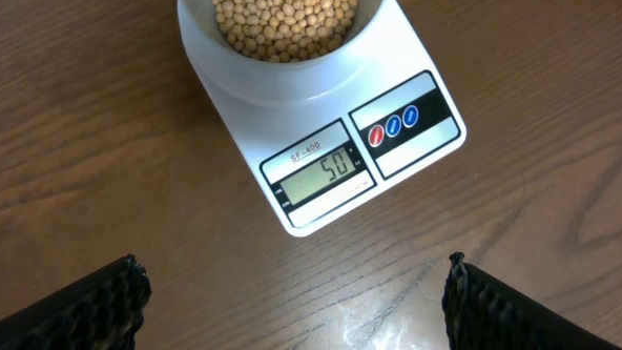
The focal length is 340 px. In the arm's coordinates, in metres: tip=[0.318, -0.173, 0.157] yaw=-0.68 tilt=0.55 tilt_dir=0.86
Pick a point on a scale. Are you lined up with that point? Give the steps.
Scale: at (332, 146)
Going straight down, the gripper lands at: (293, 228)
Gap right in the picture ≈ 0.027 m
Gap up in the picture ≈ 0.058 m
Picture right, in the arm's axes = (cos(yaw), sin(yaw)) = (cos(-0.68), sin(-0.68)) = (0.778, -0.629)
Picture up, in the arm's axes = (-sin(yaw), cos(yaw)) = (0.629, 0.778)
Move = gap right * picture right + gap up * picture up = 0.027 * (0.778, -0.629) + 0.058 * (0.629, 0.778) = (0.057, 0.028) m
New position = tip + move = (0.318, -0.173) + (0.057, 0.028) = (0.375, -0.145) m
Length of the move = sqrt(0.057^2 + 0.028^2) = 0.064 m
Lined up (within 0.02 m)? 0.064 >= 0.02, so no
